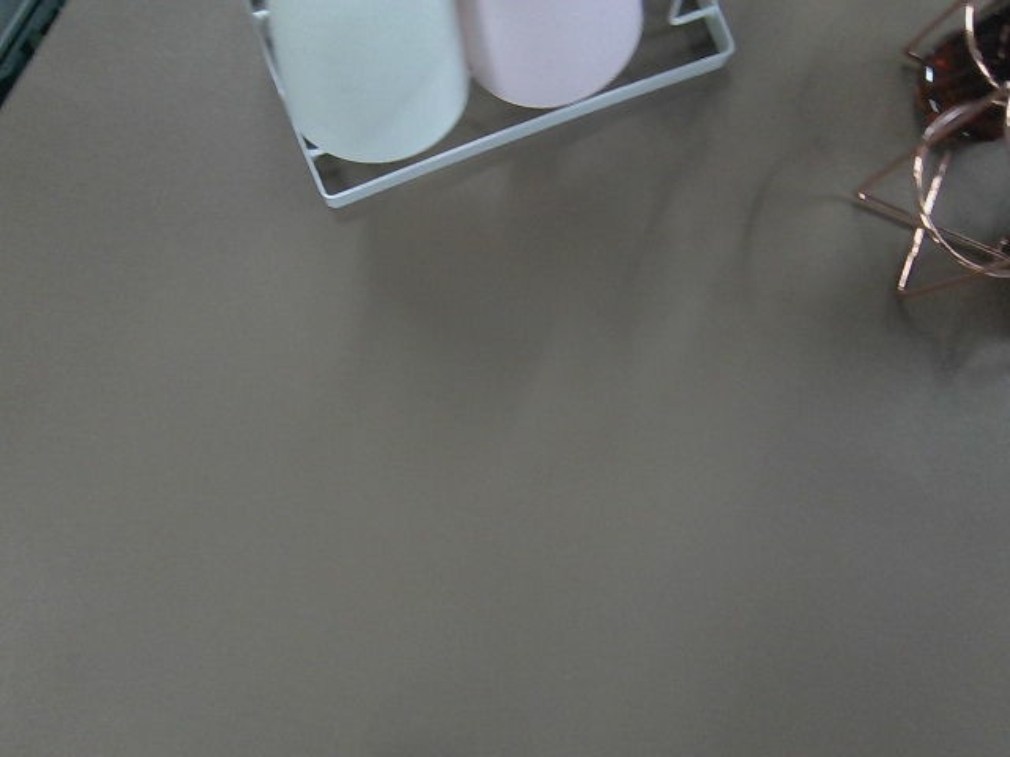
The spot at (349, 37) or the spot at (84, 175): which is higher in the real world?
The spot at (349, 37)
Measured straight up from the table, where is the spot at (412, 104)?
10.8 cm
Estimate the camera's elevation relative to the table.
36.7 cm
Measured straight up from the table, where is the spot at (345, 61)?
13.1 cm
